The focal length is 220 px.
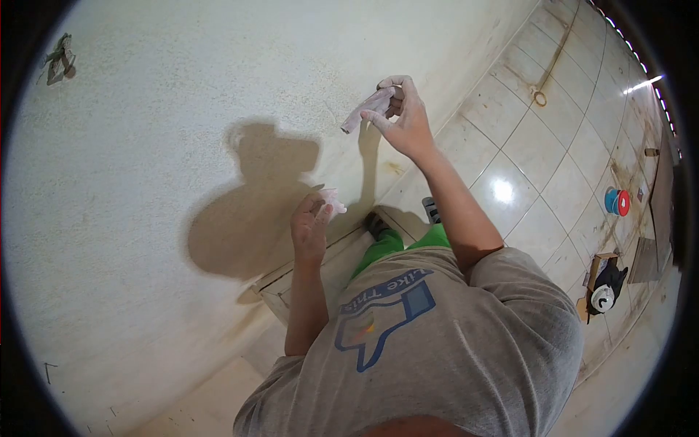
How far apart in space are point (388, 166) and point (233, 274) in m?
0.705

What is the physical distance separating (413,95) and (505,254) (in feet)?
0.981

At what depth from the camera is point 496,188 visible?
1.112 metres

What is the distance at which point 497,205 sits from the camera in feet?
3.699

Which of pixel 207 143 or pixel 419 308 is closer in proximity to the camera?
pixel 207 143

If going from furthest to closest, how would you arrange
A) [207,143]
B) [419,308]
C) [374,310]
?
[374,310] → [419,308] → [207,143]

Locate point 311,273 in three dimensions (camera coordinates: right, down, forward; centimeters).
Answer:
(-5.8, 9.5, 35.8)

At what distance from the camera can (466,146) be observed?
1136 mm

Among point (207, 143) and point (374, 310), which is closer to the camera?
point (207, 143)

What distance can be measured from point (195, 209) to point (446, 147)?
1.286 meters

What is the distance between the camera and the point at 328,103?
268mm

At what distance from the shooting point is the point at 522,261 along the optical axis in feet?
0.903

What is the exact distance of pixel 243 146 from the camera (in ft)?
0.680

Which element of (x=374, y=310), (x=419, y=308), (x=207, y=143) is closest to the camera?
(x=207, y=143)

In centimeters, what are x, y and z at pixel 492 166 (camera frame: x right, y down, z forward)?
(86.9, -29.2, 110.7)

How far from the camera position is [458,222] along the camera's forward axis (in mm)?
341

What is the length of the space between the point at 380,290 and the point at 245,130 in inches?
12.77

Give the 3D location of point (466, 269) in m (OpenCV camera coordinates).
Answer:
(0.217, 0.098, 0.355)

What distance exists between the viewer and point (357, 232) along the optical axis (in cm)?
131.3

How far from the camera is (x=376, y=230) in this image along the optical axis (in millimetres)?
1368

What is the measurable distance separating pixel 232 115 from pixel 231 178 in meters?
0.080

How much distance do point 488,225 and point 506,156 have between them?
1065 mm

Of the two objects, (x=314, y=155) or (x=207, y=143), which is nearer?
(x=207, y=143)
